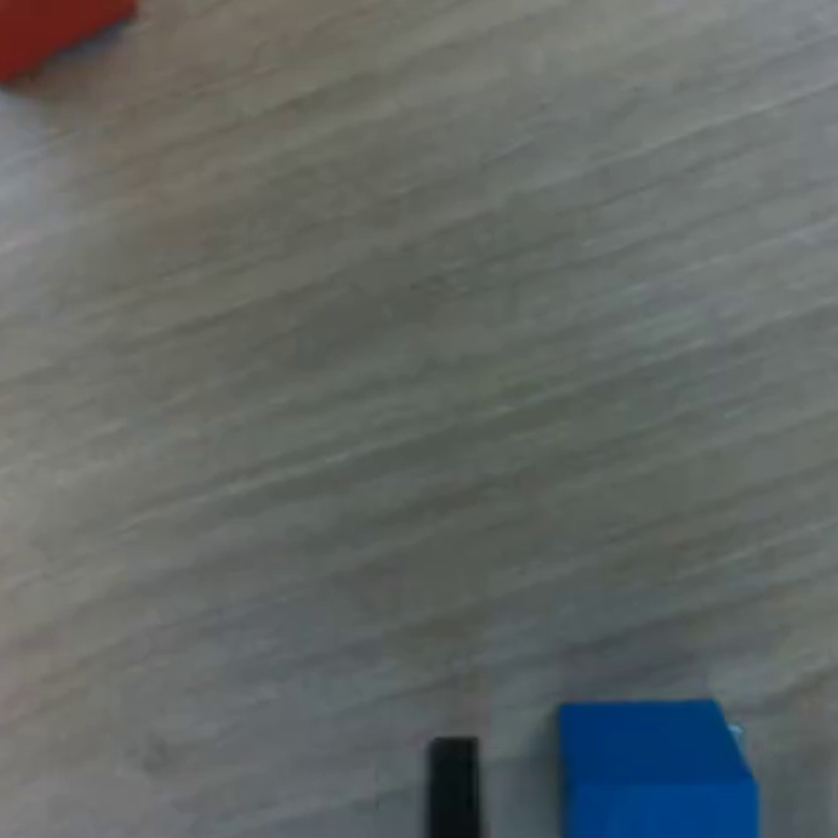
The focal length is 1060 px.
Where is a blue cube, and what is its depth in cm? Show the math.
Location: (650, 769)
Endpoints: (564, 769), (748, 769)
Apparent size = 748 - 564 = 184 px
Real size ≈ 2.5 cm
Depth = focal length · real size / apparent size = 1060 · 2.5 / 184 = 14.4 cm
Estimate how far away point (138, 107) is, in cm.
15.6
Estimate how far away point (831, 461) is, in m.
0.164
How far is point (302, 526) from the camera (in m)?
0.168
